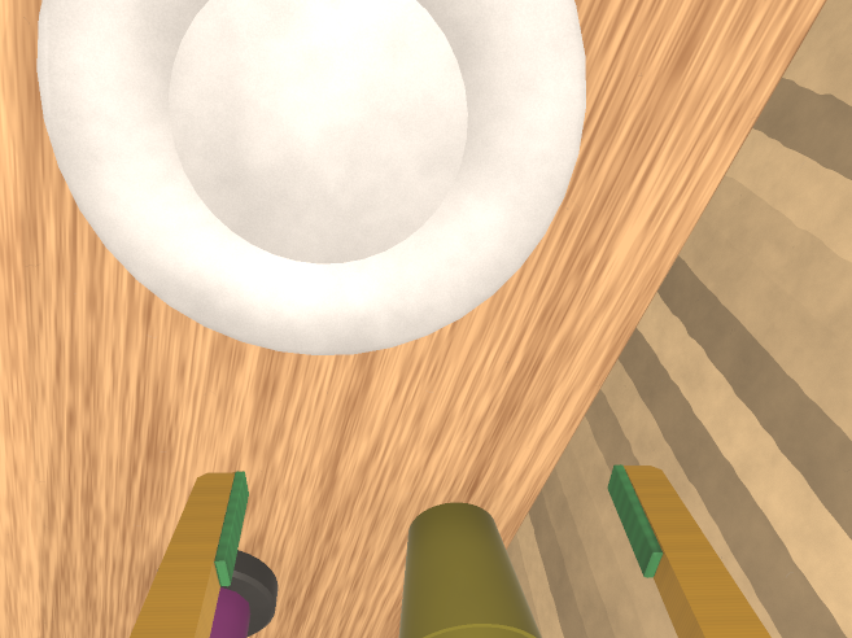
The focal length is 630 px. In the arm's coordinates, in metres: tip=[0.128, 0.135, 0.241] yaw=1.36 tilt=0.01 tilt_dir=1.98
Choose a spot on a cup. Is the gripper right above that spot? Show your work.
Cup: at (462, 594)
Going straight down, the gripper lands at: (388, 147)
Gap right in the image ≈ 0.041 m
Gap up in the image ≈ -0.231 m
Image right, in the arm's axes = (cos(yaw), sin(yaw)) = (cos(1.36), sin(1.36)) = (0.209, 0.978)
Image up, in the arm's axes = (-sin(yaw), cos(yaw)) = (-0.978, 0.209)
Move = gap right · image right + gap up · image up = 0.041 · (0.209, 0.978) + (-0.231) · (-0.978, 0.209) = (0.234, -0.008) m
New position = tip + move = (0.128, 0.135) + (0.234, -0.008) = (0.362, 0.127) m
Length of the move = √(0.234² + (-0.008)²) = 0.234 m
Lined up (within 0.02 m)? 0.234 ≥ 0.02, so no
